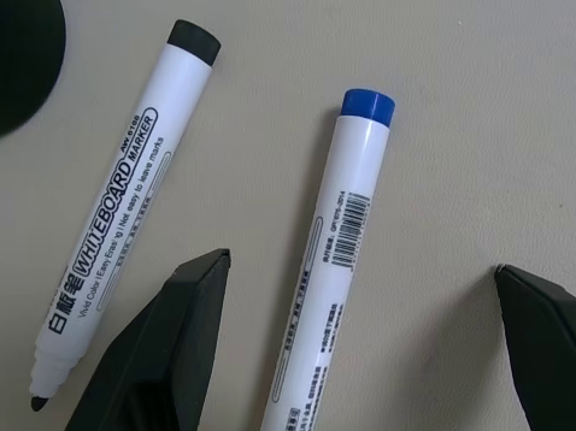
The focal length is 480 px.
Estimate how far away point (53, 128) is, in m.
0.15
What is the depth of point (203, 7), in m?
0.15
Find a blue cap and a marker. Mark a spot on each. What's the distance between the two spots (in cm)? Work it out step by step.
Blue cap: pixel (369, 104), depth ≈ 12.7 cm
Marker: pixel (180, 76), depth ≈ 13.4 cm
Difference in the image plane ≈ 5.4 cm
Depth difference = 13.4 - 12.7 = 0.7 cm
Distance = sqrt(difference in the image plane^2 + depth difference^2) = sqrt(5.4^2 + 0.7^2) = 5.4 cm
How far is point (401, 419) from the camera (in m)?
0.14
